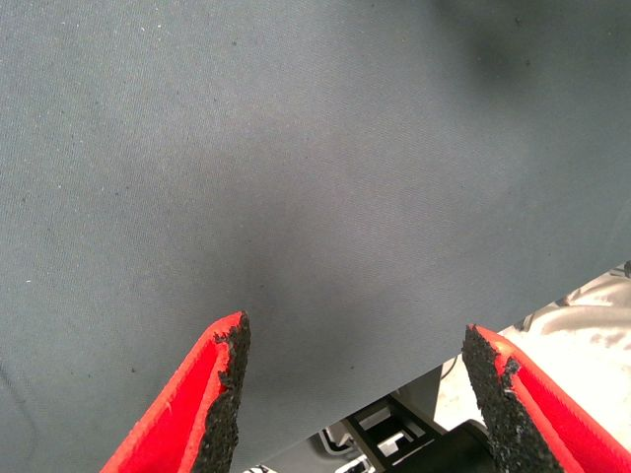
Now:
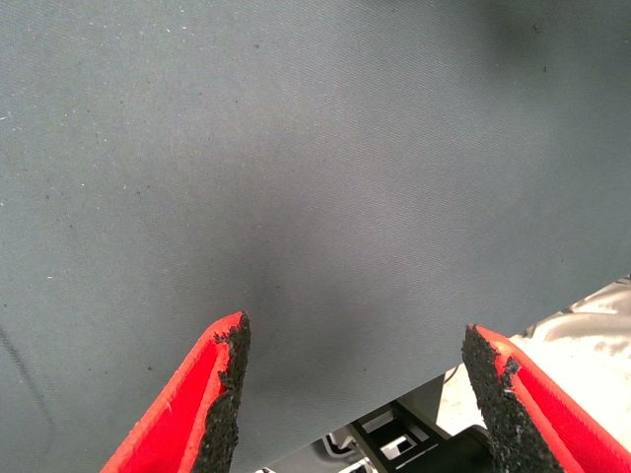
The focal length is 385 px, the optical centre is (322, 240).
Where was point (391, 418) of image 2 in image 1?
[389, 414]
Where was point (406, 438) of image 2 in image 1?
[403, 434]
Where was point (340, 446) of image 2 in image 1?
[338, 444]
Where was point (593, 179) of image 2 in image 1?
[578, 172]
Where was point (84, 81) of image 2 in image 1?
[58, 81]
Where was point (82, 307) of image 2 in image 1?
[62, 311]
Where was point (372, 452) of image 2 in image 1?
[369, 450]
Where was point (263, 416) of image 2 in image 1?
[250, 416]
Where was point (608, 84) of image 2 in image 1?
[592, 76]
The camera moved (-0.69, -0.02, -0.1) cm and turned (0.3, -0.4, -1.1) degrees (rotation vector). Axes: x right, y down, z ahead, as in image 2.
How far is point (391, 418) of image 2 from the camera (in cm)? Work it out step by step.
Same point in image 1: (389, 414)
Lens distortion: small
With the camera's turn undone = (389, 414) rotated by (-0.3, 0.4, 1.1) degrees = (389, 418)
Disparity in x = 389 − 391 = -2 px, too small to triangulate
Depth ≈ 74.0 cm
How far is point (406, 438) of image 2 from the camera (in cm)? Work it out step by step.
Same point in image 1: (403, 434)
Lens distortion: small
With the camera's turn undone = (403, 434) rotated by (-0.3, 0.4, 1.1) degrees = (402, 438)
Disparity in x = 402 − 406 = -4 px, too small to triangulate
Depth ≈ 68.8 cm
